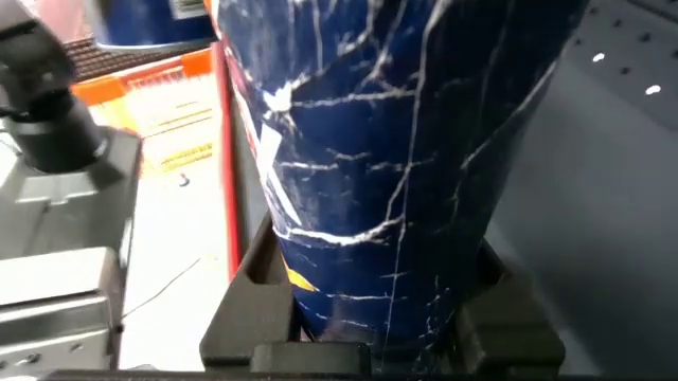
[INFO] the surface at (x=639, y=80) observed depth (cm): 25.9
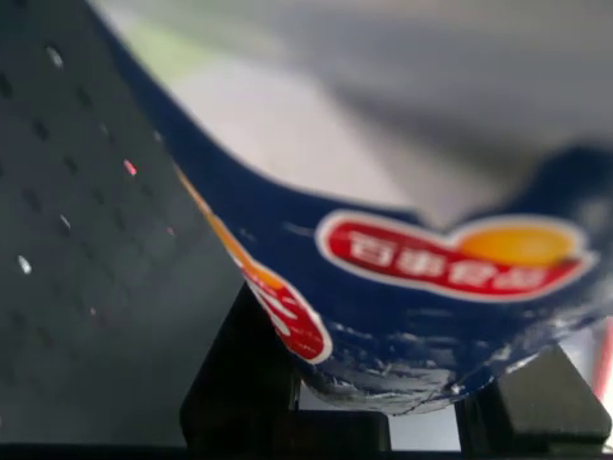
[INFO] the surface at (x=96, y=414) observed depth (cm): 25.6
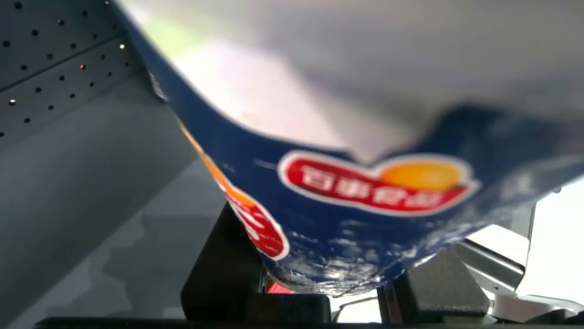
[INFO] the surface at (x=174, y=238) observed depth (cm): 27.2
